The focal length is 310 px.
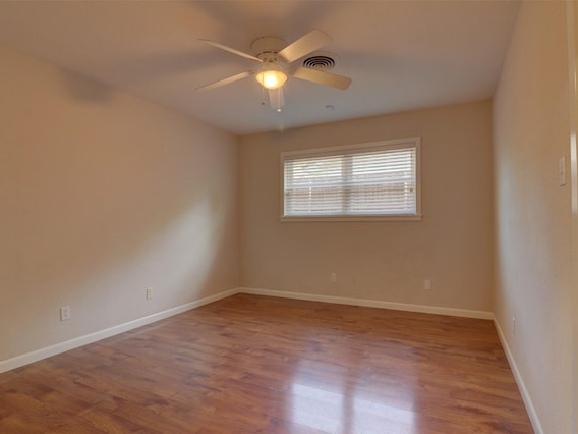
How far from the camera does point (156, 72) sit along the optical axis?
293cm

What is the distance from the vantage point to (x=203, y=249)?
4.40m

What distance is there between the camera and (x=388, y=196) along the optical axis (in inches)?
159

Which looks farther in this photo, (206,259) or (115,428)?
(206,259)

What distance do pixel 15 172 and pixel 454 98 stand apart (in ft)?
13.8

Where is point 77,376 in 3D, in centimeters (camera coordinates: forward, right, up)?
(236, -155, -117)

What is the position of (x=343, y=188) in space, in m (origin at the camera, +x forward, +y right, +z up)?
(4.33, 0.76, 0.39)

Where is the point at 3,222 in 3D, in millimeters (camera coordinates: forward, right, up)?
(2466, -2166, -43)

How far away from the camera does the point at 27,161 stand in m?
2.61

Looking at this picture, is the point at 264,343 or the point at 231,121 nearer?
the point at 264,343

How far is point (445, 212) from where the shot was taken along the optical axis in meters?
3.71

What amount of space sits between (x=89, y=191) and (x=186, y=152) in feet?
4.44

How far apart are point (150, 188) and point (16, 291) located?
1.53 m

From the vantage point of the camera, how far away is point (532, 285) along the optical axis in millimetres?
1700

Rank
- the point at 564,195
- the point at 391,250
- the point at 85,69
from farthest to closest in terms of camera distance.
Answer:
the point at 391,250 → the point at 85,69 → the point at 564,195

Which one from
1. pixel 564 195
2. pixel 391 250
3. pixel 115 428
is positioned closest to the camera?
pixel 564 195

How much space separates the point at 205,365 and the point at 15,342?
1.49 metres

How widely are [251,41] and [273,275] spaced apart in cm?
327

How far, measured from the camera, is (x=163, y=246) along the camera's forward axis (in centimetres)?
380

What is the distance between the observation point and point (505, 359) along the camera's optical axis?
245 centimetres

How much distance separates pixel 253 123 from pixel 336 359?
322 centimetres

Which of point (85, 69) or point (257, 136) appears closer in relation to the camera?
point (85, 69)

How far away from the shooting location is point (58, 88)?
9.27 ft
